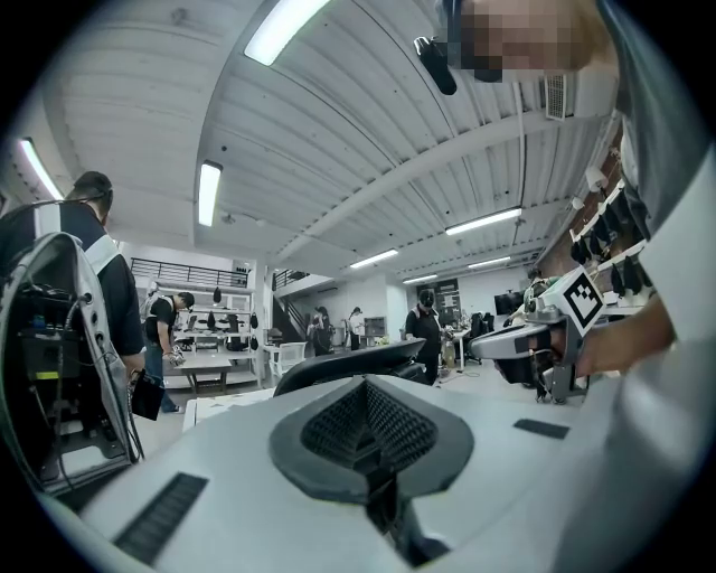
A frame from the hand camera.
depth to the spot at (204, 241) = 2.74 metres.
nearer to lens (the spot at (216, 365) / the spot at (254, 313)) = The spot at (216, 365).
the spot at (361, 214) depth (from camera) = 2.64 metres.
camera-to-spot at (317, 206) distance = 2.37 metres.
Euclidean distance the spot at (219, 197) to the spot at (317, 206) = 1.44 metres.
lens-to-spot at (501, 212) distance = 1.88 metres.
